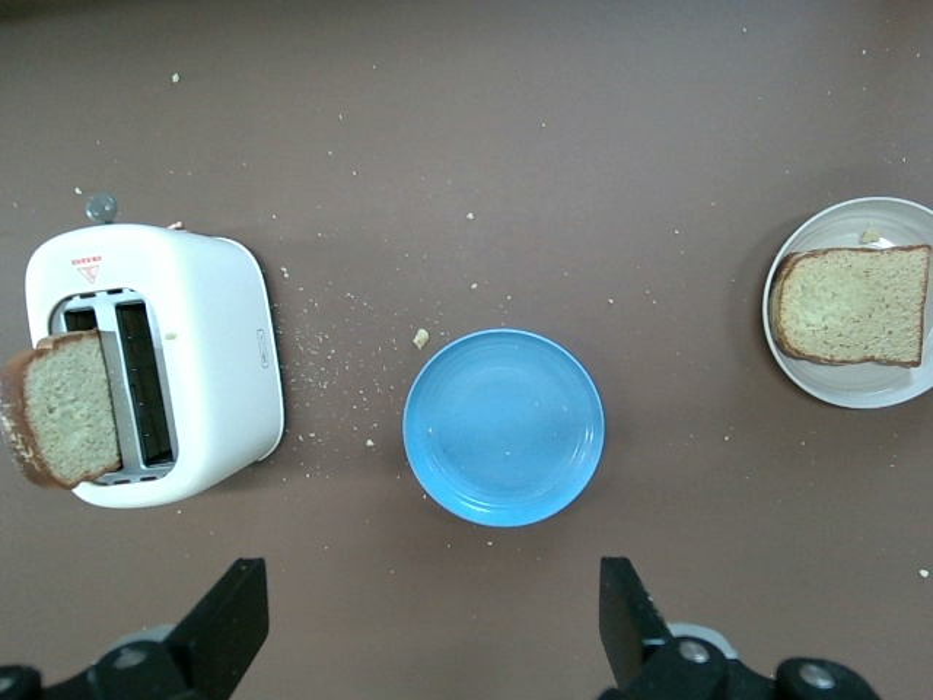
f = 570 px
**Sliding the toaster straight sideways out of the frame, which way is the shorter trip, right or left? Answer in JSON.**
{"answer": "left"}

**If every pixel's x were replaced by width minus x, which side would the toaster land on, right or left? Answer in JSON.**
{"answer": "right"}

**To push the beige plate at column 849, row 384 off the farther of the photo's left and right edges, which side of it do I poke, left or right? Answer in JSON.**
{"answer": "right"}

